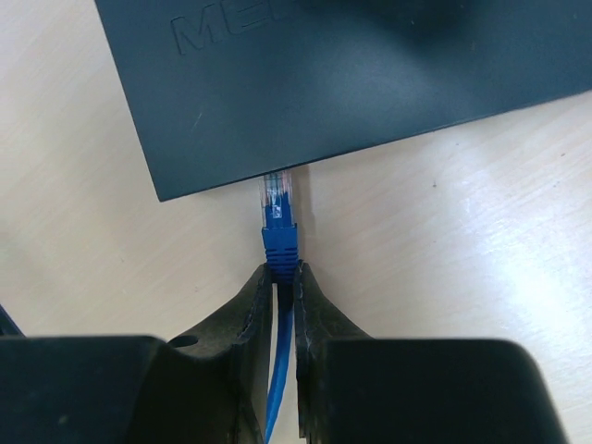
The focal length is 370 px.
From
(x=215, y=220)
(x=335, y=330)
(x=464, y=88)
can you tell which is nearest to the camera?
(x=335, y=330)

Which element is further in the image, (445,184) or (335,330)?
(445,184)

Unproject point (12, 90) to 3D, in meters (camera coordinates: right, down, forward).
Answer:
(-0.129, -0.061, 0.163)

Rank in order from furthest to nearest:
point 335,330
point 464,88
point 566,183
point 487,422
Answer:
1. point 566,183
2. point 464,88
3. point 335,330
4. point 487,422

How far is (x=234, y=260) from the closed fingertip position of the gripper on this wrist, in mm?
24

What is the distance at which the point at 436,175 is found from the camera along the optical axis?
0.436ft

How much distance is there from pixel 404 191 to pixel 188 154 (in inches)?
3.12

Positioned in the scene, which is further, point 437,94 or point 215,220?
point 215,220

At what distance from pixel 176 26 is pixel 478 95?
9.5 centimetres

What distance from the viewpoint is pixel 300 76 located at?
0.367 feet

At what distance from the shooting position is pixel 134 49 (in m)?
0.121

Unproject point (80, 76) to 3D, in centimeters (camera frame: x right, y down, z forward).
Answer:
(-9.3, -6.3, 15.4)

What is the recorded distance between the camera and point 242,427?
2.51 inches

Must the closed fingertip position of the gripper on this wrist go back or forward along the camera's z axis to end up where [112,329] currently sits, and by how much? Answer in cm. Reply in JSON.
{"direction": "forward", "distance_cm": 3.3}

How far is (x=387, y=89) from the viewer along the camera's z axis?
0.353 ft

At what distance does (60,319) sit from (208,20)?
16.6 cm

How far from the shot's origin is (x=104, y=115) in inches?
6.14

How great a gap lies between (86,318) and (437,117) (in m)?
0.185

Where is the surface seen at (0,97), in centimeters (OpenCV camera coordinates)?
(-13.6, -5.8, 16.5)

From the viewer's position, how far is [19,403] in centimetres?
3.1

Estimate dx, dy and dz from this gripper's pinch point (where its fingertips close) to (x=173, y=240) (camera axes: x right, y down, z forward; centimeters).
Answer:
(-5.0, -1.2, 1.3)

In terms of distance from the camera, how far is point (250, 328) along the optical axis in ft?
0.275

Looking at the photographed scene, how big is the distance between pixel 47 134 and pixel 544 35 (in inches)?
7.56

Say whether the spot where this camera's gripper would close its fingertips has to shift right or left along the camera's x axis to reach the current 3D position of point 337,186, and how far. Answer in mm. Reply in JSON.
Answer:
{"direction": "right", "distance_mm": 20}

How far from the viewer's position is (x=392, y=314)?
0.148m

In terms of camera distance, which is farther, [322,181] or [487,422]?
[322,181]

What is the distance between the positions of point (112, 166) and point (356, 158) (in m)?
0.107
